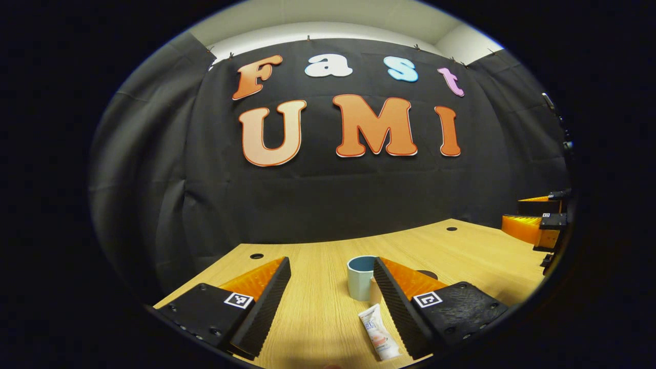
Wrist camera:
What is the distance between the light wood-grain bench located at (328, 307) and point (267, 103), measured point to point? In centimetres, please. A rough figure will do. Reply in plain English. Answer "not visible" if you can't see it. Roughly 91 cm in a straight line.
Point (435, 106) — depth? In centimetres, please. A rough figure will do. Reply in plain English. Point (435, 106) sits about 65 cm away.
